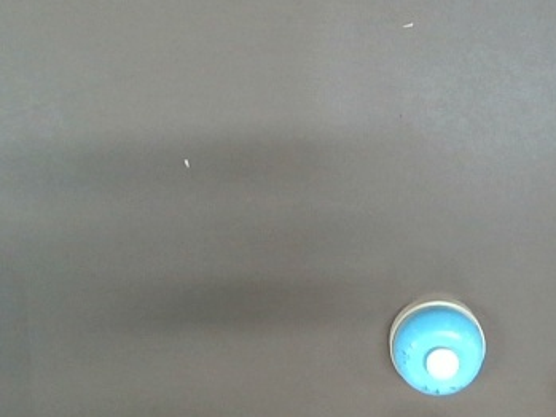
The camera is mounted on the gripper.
A string stretched from the spot at pixel <58, 301> to the spot at pixel <510, 77> would measure 33.8 cm.
From the lens, the spot at pixel <510, 77> is about 37.8 cm away.
The spot at pixel <58, 301> is at a depth of 44.6 cm.
